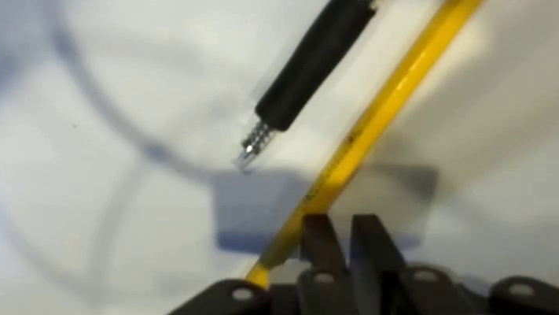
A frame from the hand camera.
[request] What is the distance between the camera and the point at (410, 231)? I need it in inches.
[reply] 7.2
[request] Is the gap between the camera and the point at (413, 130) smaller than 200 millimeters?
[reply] Yes
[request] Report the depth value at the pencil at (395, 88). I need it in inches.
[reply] 6.3
